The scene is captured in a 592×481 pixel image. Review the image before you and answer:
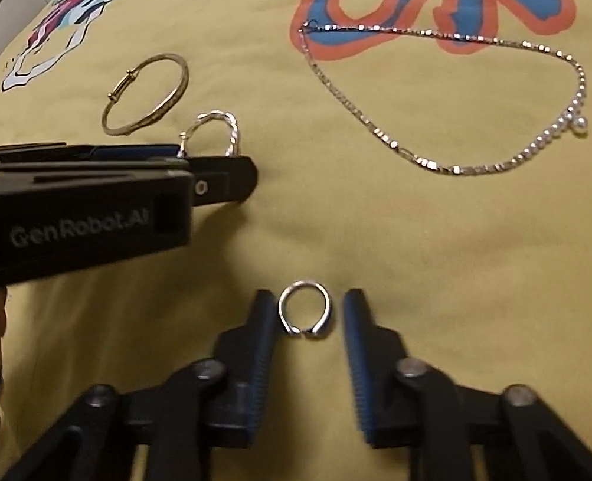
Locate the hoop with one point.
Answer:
[215,133]

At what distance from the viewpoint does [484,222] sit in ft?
0.367

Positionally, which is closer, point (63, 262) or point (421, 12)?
point (63, 262)

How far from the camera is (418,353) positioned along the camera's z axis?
0.102m

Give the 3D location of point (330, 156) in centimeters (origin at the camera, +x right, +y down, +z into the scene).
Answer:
(1.4, -3.3, 14.1)

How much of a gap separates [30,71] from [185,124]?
37.8cm

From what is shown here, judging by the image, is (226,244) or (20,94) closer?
(226,244)

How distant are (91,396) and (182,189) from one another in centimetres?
5.5

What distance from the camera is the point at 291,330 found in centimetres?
11.5

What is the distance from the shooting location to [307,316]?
11.6 centimetres

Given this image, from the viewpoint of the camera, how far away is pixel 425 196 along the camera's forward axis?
12.2cm

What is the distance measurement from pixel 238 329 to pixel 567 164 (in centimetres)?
13.2

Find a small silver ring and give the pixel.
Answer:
(304,309)

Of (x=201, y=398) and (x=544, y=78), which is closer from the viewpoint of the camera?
(x=201, y=398)

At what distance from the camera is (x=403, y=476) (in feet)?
0.286

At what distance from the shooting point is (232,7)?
0.223 metres

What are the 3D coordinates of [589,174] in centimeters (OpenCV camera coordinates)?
(11.2, -2.2, 10.4)

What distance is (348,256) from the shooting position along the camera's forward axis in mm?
121

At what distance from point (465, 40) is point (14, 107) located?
1.443 ft
